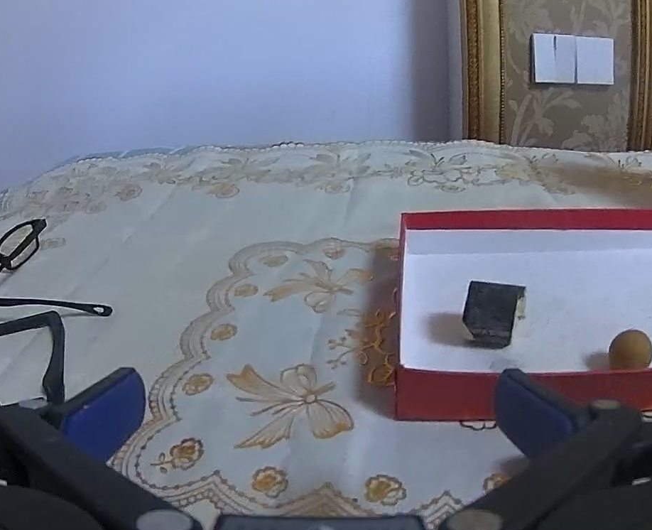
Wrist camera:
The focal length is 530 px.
Q1. From point [145, 368], how far is the box at pixel [621, 380]?
A1. 26.7 cm.

Q2. Need depth of the box at pixel [621, 380] from the camera.
A2. 22.6 cm.

Q3. I'd like the distance from the camera to point [125, 128].
A3. 97.6 cm.

Q4. What's the camera's distance to point [336, 195]?
A4. 53.7 cm.

Q5. Depth-wise, point [182, 50] or point [530, 312]: which comes first?
A5. Point [530, 312].

Q6. I'm trying to figure out if point [145, 368] or point [499, 479] is closer to the camera. Which?
A6. Point [499, 479].

Q7. Camera-to-point [155, 411] range?
A7. 27.4 cm.

